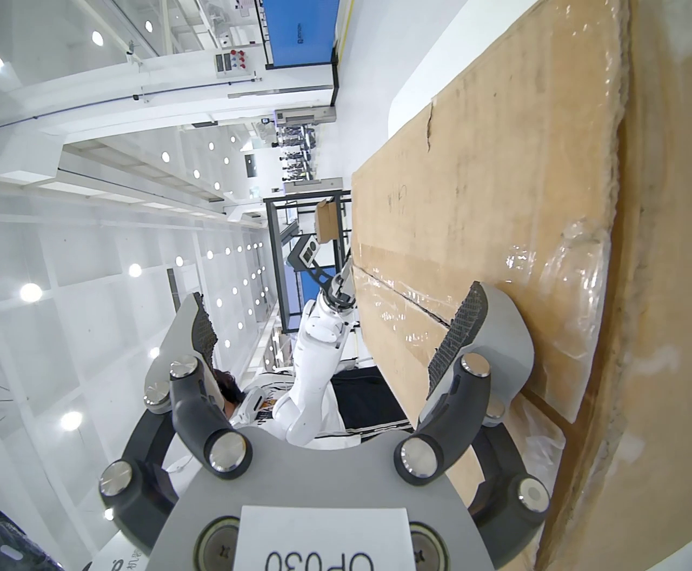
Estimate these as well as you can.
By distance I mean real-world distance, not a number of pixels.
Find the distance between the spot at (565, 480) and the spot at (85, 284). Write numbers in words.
four hundred thirty-six centimetres
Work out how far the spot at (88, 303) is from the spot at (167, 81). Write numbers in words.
two hundred eighty-five centimetres
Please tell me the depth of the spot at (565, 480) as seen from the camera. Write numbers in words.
eight centimetres
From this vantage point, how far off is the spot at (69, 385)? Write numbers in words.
two hundred seventy-three centimetres
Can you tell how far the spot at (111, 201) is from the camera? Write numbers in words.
three hundred sixty-three centimetres
